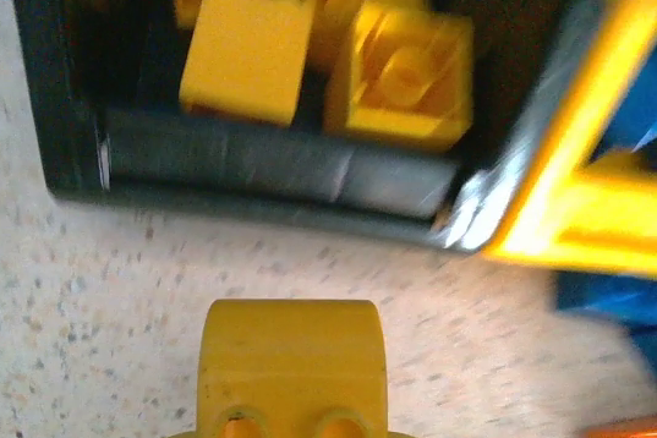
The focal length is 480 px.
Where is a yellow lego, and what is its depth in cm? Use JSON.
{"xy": [248, 47], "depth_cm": 13.2}
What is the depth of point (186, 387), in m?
0.146
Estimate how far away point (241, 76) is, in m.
0.130
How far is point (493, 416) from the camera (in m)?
0.158
